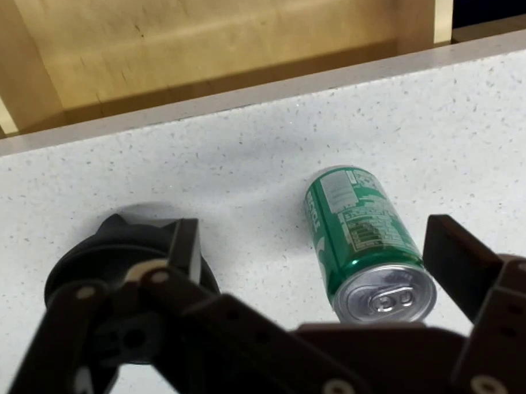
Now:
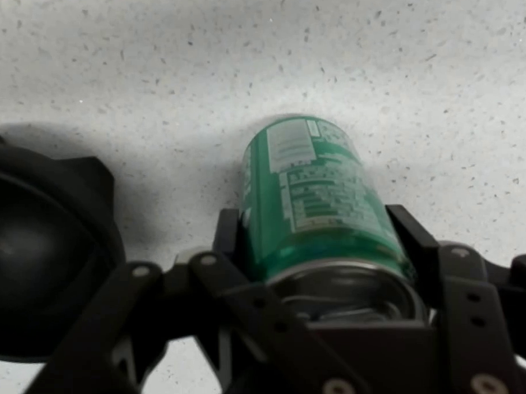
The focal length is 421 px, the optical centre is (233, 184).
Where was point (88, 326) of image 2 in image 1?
on the gripper
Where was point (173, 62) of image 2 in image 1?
[230, 155]
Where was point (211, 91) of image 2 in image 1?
[256, 168]
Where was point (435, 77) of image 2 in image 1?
[402, 140]
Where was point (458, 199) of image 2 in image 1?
[434, 212]
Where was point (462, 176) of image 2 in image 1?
[434, 197]
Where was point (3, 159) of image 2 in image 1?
[143, 238]
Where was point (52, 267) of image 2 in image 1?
hidden
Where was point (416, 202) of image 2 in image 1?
[405, 218]
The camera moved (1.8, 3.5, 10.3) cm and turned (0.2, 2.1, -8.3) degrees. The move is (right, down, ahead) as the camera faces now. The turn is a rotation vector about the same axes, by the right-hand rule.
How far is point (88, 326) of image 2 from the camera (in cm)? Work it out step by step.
In image 1: it moves with the camera, so can't triangulate
Depth by eye ≈ 9.5 cm
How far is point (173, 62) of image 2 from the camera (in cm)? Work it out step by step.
In image 1: (230, 155)
Lens distortion: small
Without the rotation = (230, 155) rotated by (-0.2, -2.1, 8.3) degrees = (219, 155)
Parallax in y = 155 - 62 = 93 px
Pixels from centre = 155 - 184 = -29 px
Depth = (focal length · move down - pixels from centre · move ahead) / parallax = (421 · 3.5 - (-29) · 10.3) / 93 = (1473.5 - (-298.7)) / 93 = 1772.2 / 93 = 19.1 cm
